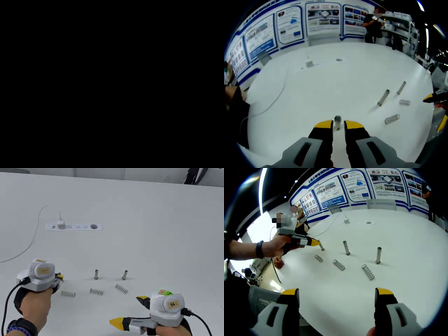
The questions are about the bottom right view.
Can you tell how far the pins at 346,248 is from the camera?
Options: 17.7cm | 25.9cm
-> 25.9cm
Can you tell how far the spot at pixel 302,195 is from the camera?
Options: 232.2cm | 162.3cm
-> 232.2cm
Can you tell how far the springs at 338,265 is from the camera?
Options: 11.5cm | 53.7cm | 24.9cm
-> 24.9cm
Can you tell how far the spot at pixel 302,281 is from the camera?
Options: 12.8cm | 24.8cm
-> 24.8cm
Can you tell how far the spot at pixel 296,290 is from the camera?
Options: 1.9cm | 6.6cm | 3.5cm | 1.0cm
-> 6.6cm
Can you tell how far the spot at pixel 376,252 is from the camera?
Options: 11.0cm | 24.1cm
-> 24.1cm
